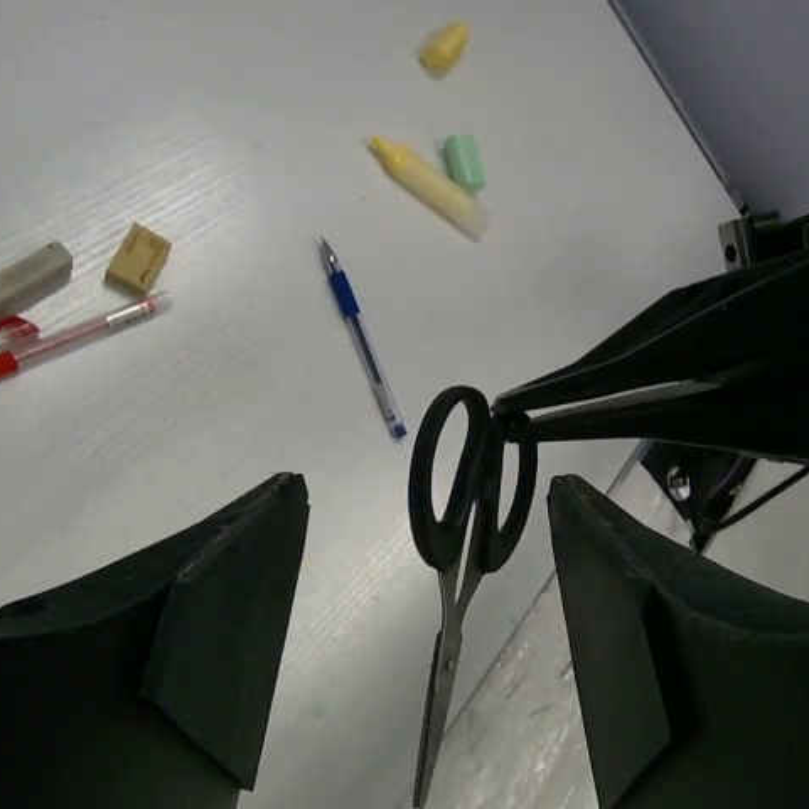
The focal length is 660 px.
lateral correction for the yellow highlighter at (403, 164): left
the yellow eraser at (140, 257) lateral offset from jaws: 6.3 inches left
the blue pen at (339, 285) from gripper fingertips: 11.5 inches
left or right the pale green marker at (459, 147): right
